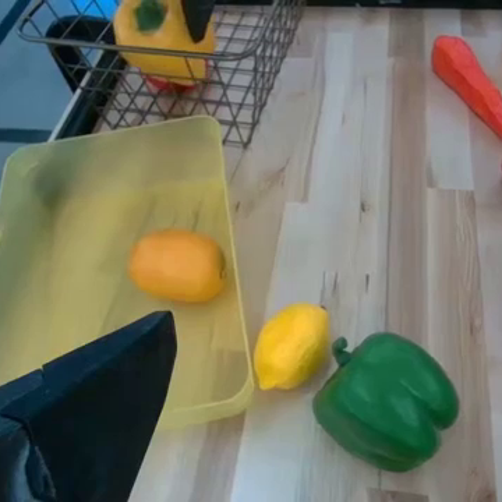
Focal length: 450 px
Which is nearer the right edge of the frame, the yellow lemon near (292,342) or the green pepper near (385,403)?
the green pepper

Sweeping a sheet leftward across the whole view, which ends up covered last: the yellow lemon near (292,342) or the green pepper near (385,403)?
the yellow lemon

